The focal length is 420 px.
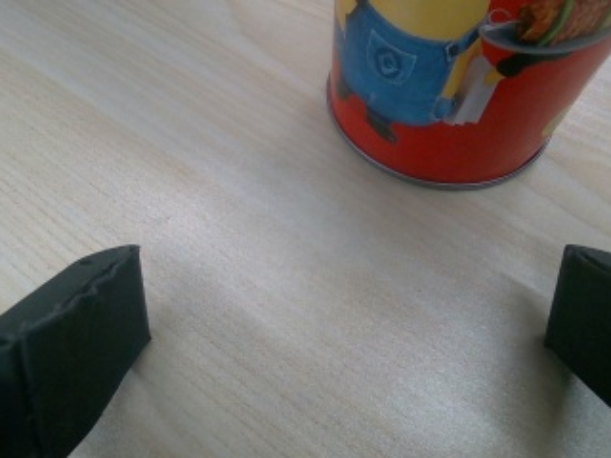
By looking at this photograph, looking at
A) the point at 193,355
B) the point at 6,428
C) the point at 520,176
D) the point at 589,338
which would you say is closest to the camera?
the point at 6,428

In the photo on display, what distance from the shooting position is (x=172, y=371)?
9.3 centimetres

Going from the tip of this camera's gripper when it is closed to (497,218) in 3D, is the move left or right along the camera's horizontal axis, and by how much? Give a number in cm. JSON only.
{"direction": "right", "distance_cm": 4.2}

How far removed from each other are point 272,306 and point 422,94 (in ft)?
0.195

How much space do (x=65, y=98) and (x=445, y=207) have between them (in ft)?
0.398

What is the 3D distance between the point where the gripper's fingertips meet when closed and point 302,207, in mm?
16

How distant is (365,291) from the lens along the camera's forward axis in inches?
4.00

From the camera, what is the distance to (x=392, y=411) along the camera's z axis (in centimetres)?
8.9

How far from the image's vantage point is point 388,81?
0.092m

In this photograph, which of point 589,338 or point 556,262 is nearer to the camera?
point 589,338

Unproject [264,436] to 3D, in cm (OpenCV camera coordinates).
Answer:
(-0.9, 4.4, 8.7)

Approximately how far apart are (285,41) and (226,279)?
0.088 m

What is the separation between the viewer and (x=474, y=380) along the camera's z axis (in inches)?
3.62

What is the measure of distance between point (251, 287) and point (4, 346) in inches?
2.24

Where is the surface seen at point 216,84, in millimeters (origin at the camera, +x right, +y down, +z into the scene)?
(-29, -46, 134)

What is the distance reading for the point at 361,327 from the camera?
3.84 inches

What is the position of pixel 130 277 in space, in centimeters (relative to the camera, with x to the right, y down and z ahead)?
(-3.2, 0.9, 7.5)

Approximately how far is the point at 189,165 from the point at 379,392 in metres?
0.078

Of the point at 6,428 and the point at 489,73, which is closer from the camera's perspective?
the point at 6,428

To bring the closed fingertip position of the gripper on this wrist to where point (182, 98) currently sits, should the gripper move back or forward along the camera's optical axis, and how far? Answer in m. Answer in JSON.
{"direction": "forward", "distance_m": 0.018}

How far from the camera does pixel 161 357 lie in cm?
9.5

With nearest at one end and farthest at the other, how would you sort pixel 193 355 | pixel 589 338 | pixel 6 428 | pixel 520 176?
pixel 6 428 → pixel 589 338 → pixel 193 355 → pixel 520 176

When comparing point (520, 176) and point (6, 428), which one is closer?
point (6, 428)

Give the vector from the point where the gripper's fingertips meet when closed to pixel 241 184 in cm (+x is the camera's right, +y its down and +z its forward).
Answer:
(-2.7, -1.9, 0.4)

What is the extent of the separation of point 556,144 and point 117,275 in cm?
12.3

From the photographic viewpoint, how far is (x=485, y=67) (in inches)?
3.14

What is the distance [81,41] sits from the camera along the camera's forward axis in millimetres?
144
